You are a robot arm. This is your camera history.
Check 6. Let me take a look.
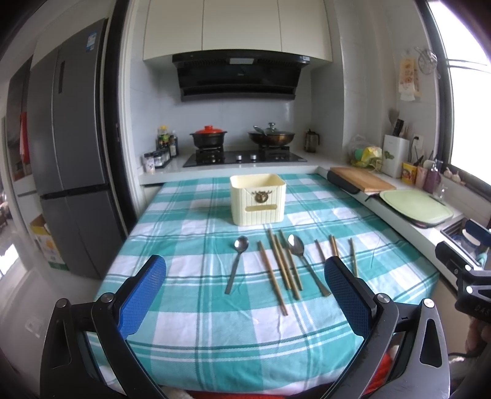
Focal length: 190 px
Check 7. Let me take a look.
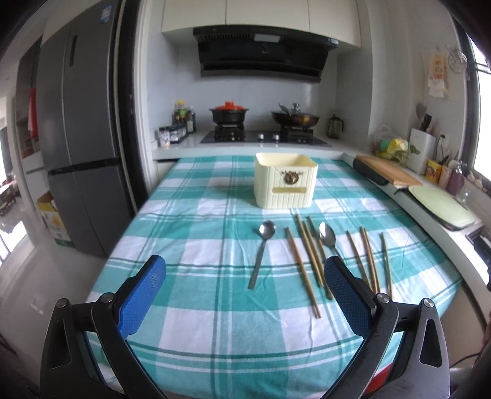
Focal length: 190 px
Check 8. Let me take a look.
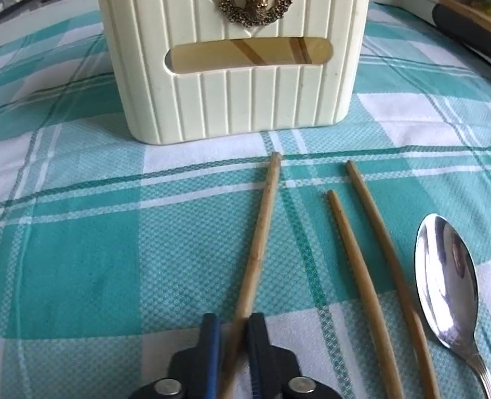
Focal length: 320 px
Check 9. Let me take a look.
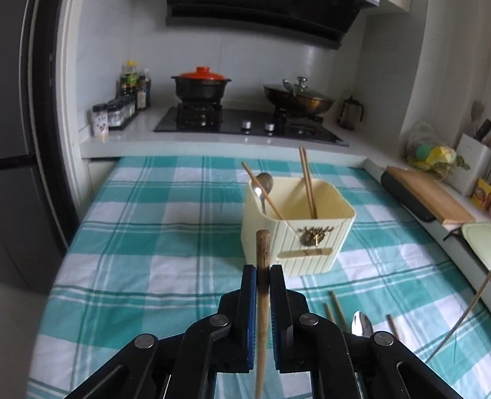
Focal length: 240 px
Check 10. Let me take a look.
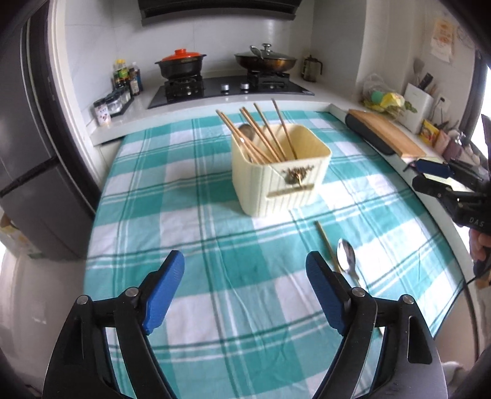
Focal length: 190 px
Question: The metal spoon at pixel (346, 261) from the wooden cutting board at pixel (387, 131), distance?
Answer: I get 55.2 centimeters.

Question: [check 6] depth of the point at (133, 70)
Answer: It's 72.2 centimeters away.

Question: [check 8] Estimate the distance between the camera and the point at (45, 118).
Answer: The point at (45, 118) sits about 24.1 centimeters away.

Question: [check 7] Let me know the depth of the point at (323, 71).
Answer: About 116.1 centimeters.

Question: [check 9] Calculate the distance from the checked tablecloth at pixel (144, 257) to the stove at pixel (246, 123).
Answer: I get 63.3 centimeters.

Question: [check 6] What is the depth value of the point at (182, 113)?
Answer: Approximately 134.6 centimeters.

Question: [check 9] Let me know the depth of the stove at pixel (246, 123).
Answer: Roughly 86.7 centimeters.

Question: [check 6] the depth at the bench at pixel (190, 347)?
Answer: The bench at pixel (190, 347) sits about 23.3 centimeters away.

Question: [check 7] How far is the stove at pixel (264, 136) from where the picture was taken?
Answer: The stove at pixel (264, 136) sits about 110.2 centimeters away.

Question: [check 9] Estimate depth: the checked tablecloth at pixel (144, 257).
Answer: It's about 39.5 centimeters away.

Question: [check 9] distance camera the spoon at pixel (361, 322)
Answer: Maybe 30.0 centimeters.

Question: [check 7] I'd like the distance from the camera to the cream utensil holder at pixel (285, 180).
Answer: Close to 47.8 centimeters.

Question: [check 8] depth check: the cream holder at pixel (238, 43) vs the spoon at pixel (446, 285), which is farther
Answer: That would be the cream holder.

